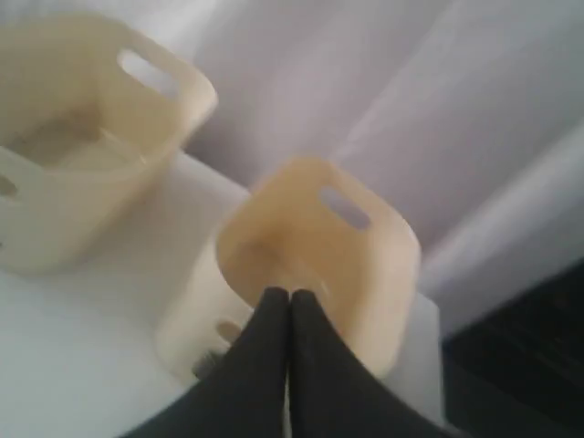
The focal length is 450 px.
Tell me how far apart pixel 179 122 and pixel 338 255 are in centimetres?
24.4

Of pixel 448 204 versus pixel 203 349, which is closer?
pixel 203 349

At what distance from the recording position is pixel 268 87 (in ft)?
2.00

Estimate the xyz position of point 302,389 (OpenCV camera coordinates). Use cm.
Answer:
(0.2, 3.5, 8.5)

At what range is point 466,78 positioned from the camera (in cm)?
56.0

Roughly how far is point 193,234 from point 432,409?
35.0cm

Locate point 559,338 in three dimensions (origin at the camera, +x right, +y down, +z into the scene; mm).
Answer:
(734, 377, 1239)

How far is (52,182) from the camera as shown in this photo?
308 mm

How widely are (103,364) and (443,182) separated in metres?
0.49

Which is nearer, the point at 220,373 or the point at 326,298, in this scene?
the point at 220,373

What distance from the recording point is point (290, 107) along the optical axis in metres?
0.62

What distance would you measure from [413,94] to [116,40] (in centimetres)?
36.2

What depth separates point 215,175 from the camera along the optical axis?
0.63 metres

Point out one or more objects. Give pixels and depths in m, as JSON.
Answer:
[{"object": "square bin", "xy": [383, 273], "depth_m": 0.488}]

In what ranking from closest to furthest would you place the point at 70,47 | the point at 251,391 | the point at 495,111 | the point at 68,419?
1. the point at 251,391
2. the point at 68,419
3. the point at 70,47
4. the point at 495,111

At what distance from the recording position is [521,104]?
1.869ft

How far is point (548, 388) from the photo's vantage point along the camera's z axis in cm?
133.6

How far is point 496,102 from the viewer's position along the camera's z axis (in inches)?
22.54
